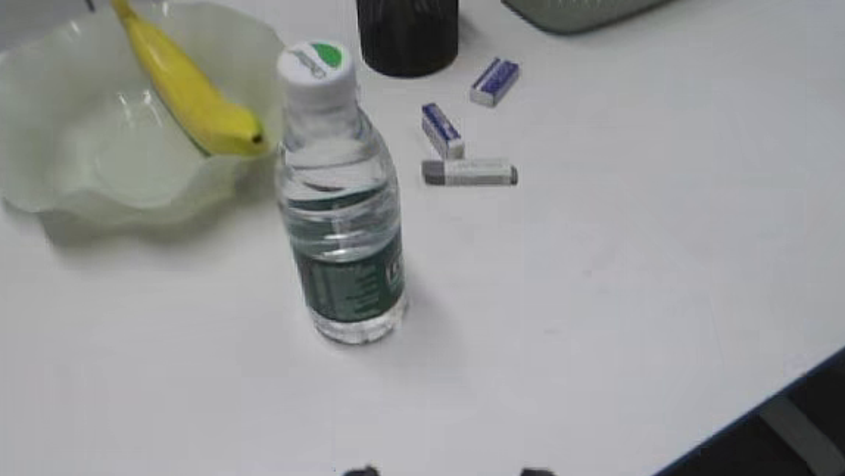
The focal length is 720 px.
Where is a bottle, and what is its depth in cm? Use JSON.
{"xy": [336, 177], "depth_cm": 31.4}
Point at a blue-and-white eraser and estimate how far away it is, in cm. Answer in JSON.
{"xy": [445, 136], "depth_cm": 49.0}
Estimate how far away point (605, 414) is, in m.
0.385
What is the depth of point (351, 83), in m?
0.292
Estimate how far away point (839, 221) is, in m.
0.458
